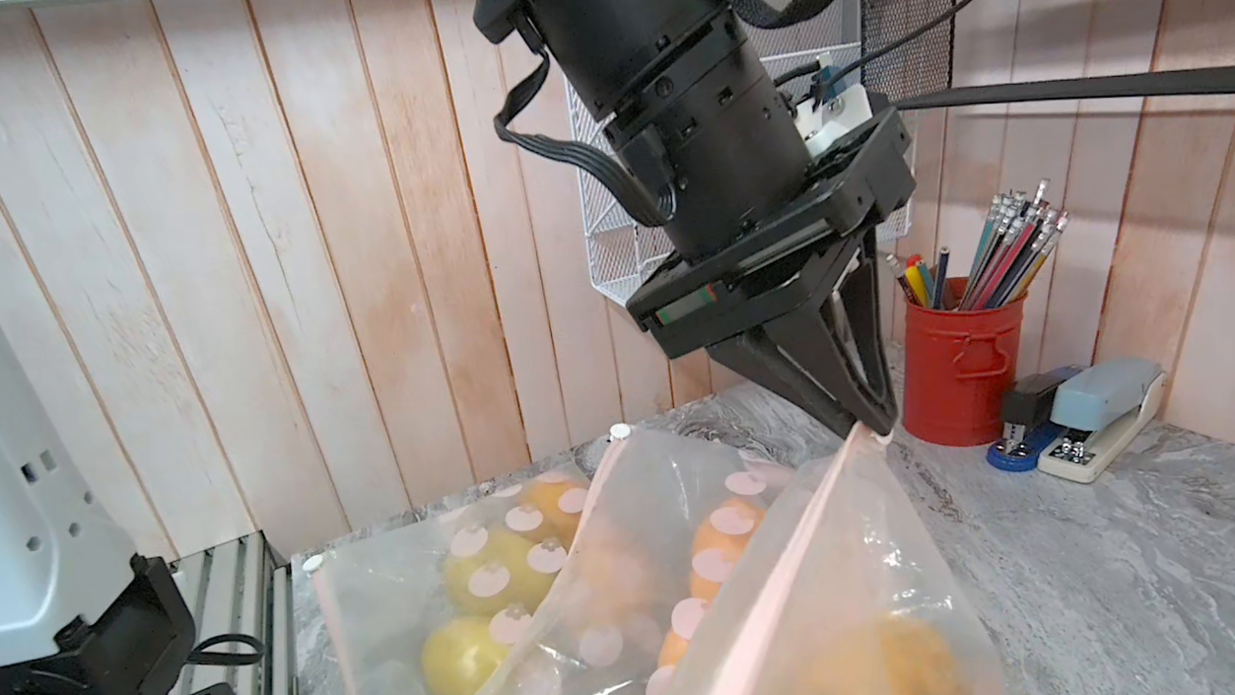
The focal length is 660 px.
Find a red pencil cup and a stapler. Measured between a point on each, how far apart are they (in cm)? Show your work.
Red pencil cup: at (964, 346), depth ≈ 55.1 cm
Stapler: at (1109, 399), depth ≈ 50.3 cm
Difference in the image plane ≈ 9.8 cm
Depth difference = 55.1 − 50.3 = 4.8 cm
Distance = √(difference in the image plane² + depth difference²) = √(9.8² + 4.8²) = 10.9 cm
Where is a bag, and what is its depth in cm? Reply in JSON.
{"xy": [589, 683], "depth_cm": 36.1}
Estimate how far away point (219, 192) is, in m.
0.555
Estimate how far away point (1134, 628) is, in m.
0.391
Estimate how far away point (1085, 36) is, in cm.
56.1
